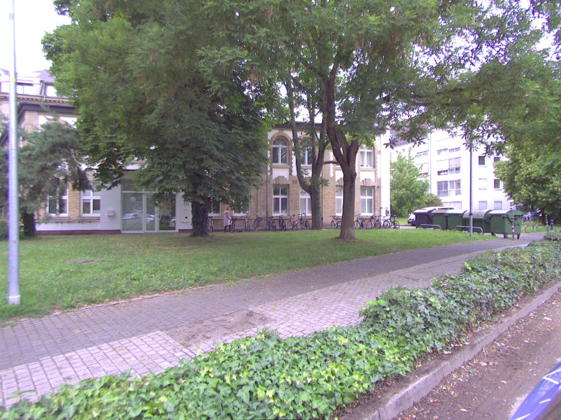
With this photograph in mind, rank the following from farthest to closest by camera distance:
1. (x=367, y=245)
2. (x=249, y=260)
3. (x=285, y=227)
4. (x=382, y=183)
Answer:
(x=382, y=183) > (x=285, y=227) > (x=367, y=245) > (x=249, y=260)

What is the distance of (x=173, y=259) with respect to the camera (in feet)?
29.0

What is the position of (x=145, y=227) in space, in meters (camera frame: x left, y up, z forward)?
(8.26, -1.04, 21.20)

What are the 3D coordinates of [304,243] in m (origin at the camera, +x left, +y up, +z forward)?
(-0.83, -1.13, 12.35)

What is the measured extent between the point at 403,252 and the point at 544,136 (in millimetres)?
4873

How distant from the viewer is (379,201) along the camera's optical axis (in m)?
27.6

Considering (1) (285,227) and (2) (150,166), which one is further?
(1) (285,227)

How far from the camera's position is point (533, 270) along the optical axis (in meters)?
5.53

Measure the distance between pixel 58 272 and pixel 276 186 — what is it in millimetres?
19728

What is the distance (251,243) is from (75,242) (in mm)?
7603

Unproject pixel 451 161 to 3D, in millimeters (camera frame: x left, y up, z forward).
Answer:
(-25031, 6899, 51270)

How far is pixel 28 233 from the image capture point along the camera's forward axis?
16.7m

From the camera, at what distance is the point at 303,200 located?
26726mm

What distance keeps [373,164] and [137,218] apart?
18.0 meters

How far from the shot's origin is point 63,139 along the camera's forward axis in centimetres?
1520

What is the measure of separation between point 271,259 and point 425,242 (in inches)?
289

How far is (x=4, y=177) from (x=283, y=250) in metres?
13.3

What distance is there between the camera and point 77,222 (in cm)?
2023

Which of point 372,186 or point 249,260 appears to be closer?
point 249,260

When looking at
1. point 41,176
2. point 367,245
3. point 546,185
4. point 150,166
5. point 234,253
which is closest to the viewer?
point 234,253

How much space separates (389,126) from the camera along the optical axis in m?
5.54

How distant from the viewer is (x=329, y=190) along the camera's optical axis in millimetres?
26373
